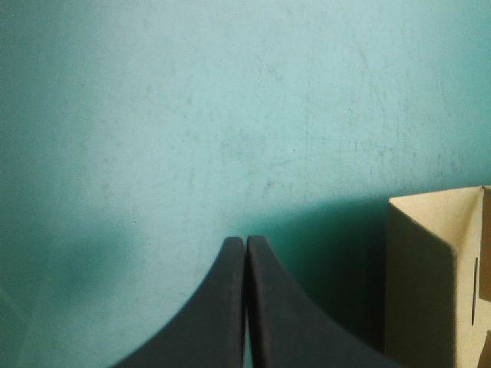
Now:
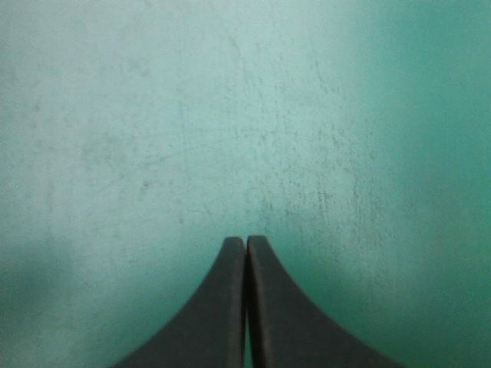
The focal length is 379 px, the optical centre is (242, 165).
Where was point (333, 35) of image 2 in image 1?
[462, 56]
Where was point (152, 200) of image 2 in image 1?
[272, 199]
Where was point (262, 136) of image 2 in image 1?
[380, 151]
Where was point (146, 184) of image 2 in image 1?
[269, 183]
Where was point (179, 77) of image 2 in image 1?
[309, 84]
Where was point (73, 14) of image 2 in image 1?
[226, 18]
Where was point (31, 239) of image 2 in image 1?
[171, 218]
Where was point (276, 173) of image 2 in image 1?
[390, 192]
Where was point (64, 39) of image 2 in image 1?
[216, 40]
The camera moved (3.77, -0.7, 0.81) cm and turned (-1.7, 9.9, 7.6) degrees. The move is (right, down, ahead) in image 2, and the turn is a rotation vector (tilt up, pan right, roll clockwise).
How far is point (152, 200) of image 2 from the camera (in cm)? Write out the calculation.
In image 1: (272, 199)
Lens distortion: small
Corrected for the turn = (272, 199) rotated by (1.7, -9.9, -7.6) degrees = (210, 188)
Disparity in x = 210 - 152 = 58 px
Pixels from centre = 210 - 242 = -32 px
Depth = (focal length * move right - pixels from centre * move ahead) / disparity = (379 * 3.77 - (-32) * 0.81) / 58 = (1428.83 - (-25.92)) / 58 = 1454.75 / 58 = 25.1 cm
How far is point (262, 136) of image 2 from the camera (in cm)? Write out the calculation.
In image 1: (380, 151)
Lens distortion: small
Corrected for the turn = (380, 151) rotated by (1.7, -9.9, -7.6) degrees = (306, 127)
Disparity in x = 306 - 262 = 44 px
Pixels from centre = 306 - 242 = 64 px
Depth = (focal length * move right - pixels from centre * move ahead) / disparity = (379 * 3.77 - 64 * 0.81) / 44 = (1428.83 - 51.84) / 44 = 1376.99 / 44 = 31.3 cm
